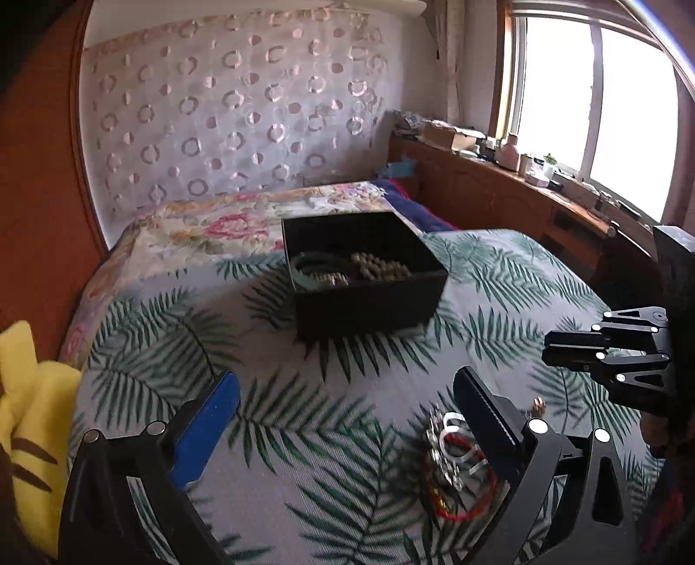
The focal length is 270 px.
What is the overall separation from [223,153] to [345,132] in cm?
94.0

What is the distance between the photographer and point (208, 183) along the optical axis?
5.466ft

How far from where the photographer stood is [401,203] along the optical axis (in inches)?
49.02

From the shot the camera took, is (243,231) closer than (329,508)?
No

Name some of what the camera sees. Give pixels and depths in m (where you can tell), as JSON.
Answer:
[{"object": "black box", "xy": [369, 304], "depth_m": 0.205}, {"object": "wooden ledge", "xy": [521, 187], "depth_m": 1.098}, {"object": "floral quilt", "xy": [209, 226], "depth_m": 0.987}, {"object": "green bangle", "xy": [311, 265]}, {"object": "bead string", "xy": [382, 267]}, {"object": "yellow plush toy", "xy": [31, 413]}]

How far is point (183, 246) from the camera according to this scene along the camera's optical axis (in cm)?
85.1

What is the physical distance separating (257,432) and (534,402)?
21.8cm

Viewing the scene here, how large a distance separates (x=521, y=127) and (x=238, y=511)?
235.0 cm

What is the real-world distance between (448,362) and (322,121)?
6.754 ft

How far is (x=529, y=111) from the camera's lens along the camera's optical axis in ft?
4.164

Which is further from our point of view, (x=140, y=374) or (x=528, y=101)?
(x=528, y=101)

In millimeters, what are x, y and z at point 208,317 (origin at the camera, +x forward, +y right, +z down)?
(232, -134, 21)

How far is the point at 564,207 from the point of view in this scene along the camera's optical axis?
0.903 metres

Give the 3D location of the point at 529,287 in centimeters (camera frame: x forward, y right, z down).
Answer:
(29.6, 24.2, -1.0)

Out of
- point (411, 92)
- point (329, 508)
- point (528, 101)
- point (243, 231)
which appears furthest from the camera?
point (411, 92)

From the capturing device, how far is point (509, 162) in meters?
1.304

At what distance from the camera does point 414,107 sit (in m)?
1.857

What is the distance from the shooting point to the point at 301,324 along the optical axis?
0.655 ft
